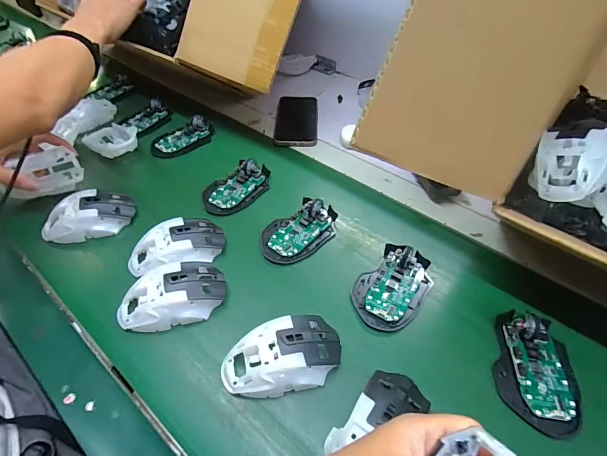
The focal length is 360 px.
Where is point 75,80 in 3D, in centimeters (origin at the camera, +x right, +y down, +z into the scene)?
(-28.0, -18.2, 43.8)

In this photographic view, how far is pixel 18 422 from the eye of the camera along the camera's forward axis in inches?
17.69

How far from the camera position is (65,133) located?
1.931ft

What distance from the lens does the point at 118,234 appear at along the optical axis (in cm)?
47.9

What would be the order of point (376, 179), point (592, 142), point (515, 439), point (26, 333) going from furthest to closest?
point (376, 179) → point (26, 333) → point (592, 142) → point (515, 439)

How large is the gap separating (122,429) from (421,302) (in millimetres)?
322

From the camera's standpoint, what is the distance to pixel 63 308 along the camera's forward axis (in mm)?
398

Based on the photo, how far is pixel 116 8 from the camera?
554 mm

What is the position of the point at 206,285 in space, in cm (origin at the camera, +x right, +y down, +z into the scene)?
(-10.7, 6.3, 39.3)

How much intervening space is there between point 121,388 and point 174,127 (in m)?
0.451

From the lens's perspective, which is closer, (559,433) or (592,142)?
(559,433)

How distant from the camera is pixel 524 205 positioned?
0.371m

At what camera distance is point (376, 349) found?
366mm

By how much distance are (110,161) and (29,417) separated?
0.374 m

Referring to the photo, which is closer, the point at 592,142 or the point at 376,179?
the point at 592,142

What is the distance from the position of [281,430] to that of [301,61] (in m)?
0.752

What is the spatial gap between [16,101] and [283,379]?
38.4 centimetres

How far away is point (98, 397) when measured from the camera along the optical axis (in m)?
0.333

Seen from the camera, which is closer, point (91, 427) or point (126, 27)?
point (91, 427)

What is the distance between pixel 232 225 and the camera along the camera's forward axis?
0.477 metres

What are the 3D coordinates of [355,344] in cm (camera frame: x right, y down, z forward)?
(5.4, 12.1, 37.0)

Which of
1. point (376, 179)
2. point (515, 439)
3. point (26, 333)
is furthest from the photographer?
point (376, 179)

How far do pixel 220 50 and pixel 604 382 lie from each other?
0.648m
